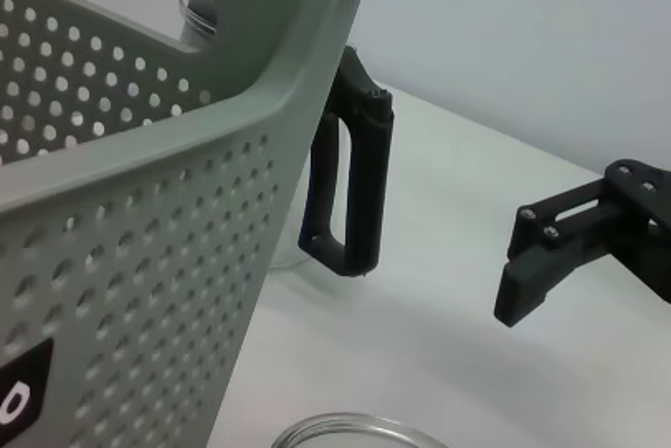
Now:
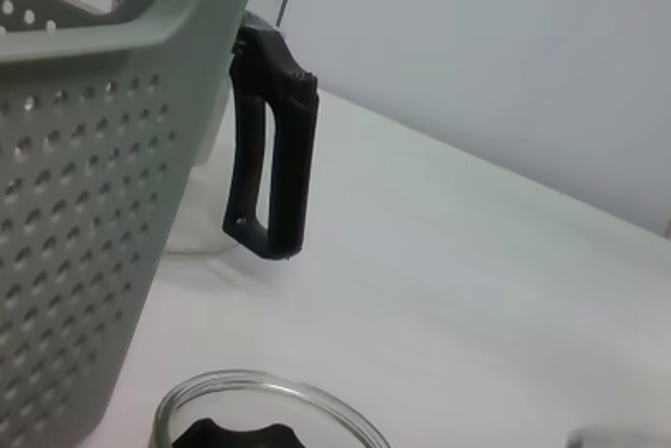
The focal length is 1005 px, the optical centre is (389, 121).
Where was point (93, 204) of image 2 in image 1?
[207, 266]
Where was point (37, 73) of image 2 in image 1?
[166, 159]
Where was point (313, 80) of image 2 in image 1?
[387, 97]
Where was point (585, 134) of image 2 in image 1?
[643, 123]
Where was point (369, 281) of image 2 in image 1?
[441, 291]
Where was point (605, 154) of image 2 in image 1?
[664, 143]
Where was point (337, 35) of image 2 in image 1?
[390, 25]
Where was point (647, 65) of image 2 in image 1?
out of view
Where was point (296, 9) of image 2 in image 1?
out of view
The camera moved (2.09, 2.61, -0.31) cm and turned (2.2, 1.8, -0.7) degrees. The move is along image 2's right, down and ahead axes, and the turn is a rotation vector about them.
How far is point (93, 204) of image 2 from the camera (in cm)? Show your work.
Match in image 1: (207, 266)
Lens distortion: small
Corrected for the turn = (207, 266) rotated by (-2.2, -1.8, 0.7) degrees = (171, 304)
Shift in y = 304 - 204 = 100 px
Pixels from centre = 304 - 121 = 183 px
Depth = (focal length · move down - pixels from centre · move ahead) / shift = (1005 · 2.61 - 183 · (-0.31)) / 100 = (2623.05 - (-56.73)) / 100 = 2679.78 / 100 = 26.8 cm
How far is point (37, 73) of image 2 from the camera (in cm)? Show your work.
Match in image 1: (166, 159)
Lens distortion: small
Corrected for the turn = (166, 159) rotated by (-2.2, -1.8, 0.7) degrees = (131, 195)
Shift in y = 195 - 73 = 122 px
Pixels from centre = 195 - 121 = 74 px
Depth = (focal length · move down - pixels from centre · move ahead) / shift = (1005 · 2.61 - 74 · (-0.31)) / 122 = (2623.05 - (-22.94)) / 122 = 2645.99 / 122 = 21.7 cm
